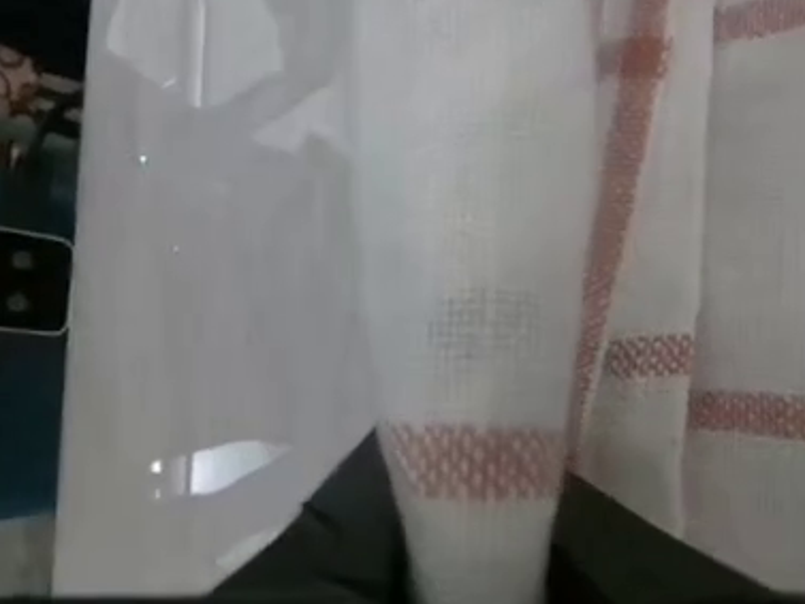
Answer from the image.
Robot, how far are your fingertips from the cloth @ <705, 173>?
2.5 in

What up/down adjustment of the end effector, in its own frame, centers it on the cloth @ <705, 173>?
up: 1.5 in

